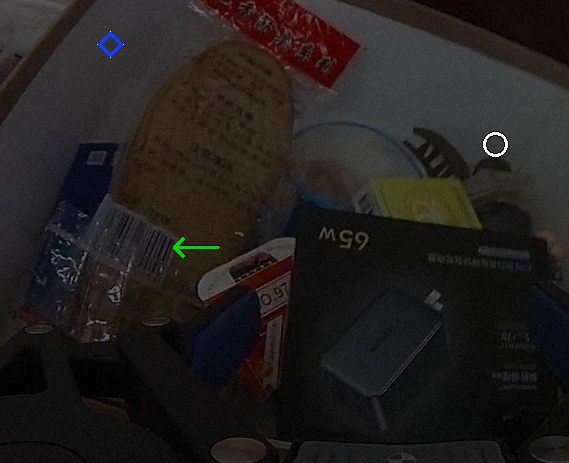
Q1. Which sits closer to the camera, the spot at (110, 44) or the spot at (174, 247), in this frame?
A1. The spot at (174, 247).

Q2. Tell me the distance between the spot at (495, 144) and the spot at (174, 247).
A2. Roughly 24.5 cm in a straight line.

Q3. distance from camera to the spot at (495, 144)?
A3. I'd say 35.5 cm.

